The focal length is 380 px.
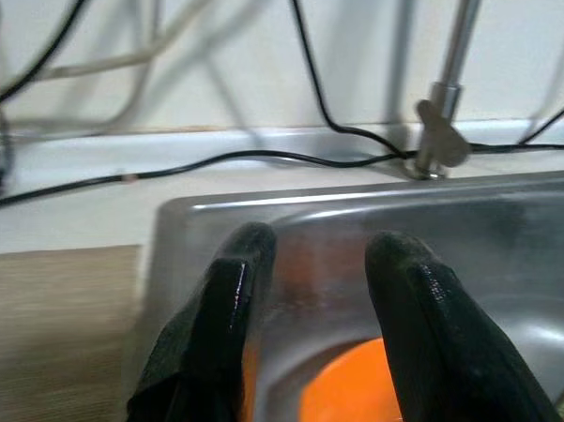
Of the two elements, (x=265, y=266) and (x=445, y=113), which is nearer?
(x=265, y=266)

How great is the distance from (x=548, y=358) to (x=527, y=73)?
328mm

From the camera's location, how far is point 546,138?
1.525 feet

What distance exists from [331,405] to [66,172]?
12.33 inches

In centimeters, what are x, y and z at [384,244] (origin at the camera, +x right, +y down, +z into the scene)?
(2.6, 0.9, 9.7)

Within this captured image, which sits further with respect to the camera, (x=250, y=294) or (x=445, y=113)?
(x=445, y=113)

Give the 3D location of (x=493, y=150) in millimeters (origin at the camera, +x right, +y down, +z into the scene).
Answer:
(251, -72, 443)

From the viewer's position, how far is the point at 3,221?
298 mm

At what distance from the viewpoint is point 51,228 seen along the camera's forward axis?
292 millimetres

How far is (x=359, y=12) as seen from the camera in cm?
35.9

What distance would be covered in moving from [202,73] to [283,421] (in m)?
0.316

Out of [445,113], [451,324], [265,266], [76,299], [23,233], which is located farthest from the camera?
[445,113]

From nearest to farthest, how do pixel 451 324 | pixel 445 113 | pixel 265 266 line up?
pixel 451 324
pixel 265 266
pixel 445 113

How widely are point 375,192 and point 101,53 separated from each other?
271 millimetres

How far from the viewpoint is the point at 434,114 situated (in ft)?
1.041

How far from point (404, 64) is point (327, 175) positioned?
14.5 centimetres

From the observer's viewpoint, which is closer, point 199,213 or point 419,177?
point 199,213

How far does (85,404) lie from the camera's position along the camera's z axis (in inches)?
6.60

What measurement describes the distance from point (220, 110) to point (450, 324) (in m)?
0.351

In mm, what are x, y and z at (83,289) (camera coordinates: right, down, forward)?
(-122, 48, 234)

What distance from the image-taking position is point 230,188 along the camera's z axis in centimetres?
35.2

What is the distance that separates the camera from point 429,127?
32.4 cm

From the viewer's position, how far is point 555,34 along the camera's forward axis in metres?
0.413
